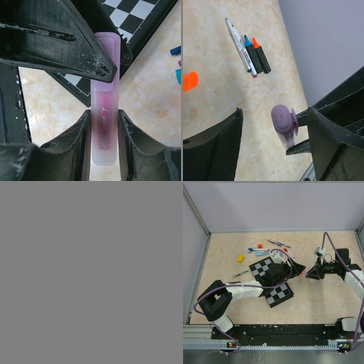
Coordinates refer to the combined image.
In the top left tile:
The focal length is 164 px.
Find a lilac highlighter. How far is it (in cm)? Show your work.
Position in the image: (102, 132)
Opposite edges: (90, 98), (118, 99)
Size in pixels = √((118 - 90)² + (99 - 98)²) = 28 px
Physical size ≈ 2.3 cm
Depth = focal length × physical size / size in pixels = 164 × 2.3 / 28 = 13.5 cm
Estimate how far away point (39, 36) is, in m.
0.108
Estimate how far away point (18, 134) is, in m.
0.373
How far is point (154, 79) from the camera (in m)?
0.306
